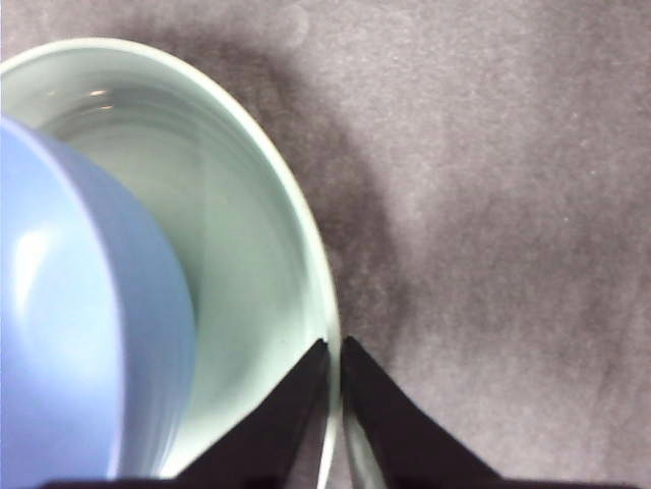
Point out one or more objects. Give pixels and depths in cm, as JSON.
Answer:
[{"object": "blue bowl", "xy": [82, 307], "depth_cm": 17.8}, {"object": "green plate", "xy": [255, 276], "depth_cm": 15.3}]

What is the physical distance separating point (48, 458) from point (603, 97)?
0.705ft

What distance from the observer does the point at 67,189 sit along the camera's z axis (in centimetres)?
10.3

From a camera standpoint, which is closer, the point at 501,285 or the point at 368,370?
the point at 368,370

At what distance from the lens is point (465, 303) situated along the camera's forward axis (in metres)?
0.133

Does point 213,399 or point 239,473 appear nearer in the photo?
point 239,473

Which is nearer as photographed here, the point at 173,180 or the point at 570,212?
the point at 570,212

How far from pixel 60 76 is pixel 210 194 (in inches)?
2.57

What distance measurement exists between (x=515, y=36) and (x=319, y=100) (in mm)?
60

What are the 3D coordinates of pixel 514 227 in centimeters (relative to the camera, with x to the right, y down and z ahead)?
(5.1, -0.4, 12.9)

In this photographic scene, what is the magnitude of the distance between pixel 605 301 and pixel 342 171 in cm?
8.3

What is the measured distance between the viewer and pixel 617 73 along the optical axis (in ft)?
0.398

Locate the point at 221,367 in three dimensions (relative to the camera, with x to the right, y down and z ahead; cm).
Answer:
(-3.8, 4.2, 15.7)

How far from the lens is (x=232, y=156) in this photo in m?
0.152

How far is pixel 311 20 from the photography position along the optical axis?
0.500ft

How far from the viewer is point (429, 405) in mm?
135

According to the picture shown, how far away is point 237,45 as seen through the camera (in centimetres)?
16.2

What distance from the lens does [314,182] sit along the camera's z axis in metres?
0.150
